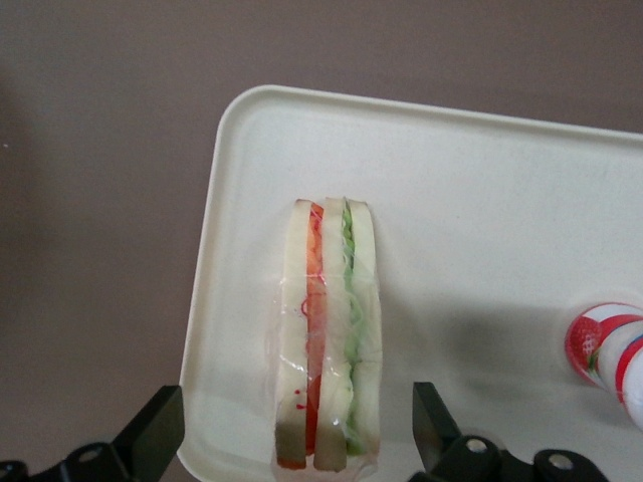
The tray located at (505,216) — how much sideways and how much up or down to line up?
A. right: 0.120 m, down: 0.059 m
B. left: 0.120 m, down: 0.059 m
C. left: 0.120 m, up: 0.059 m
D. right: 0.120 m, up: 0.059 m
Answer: D
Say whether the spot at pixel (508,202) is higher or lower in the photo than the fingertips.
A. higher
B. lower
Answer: A
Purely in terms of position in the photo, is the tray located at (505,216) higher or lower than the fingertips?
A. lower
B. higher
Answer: B
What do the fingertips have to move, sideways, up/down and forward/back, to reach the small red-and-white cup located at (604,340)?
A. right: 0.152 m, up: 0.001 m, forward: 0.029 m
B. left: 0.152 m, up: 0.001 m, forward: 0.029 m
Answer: A
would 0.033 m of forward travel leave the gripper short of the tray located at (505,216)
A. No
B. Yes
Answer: B
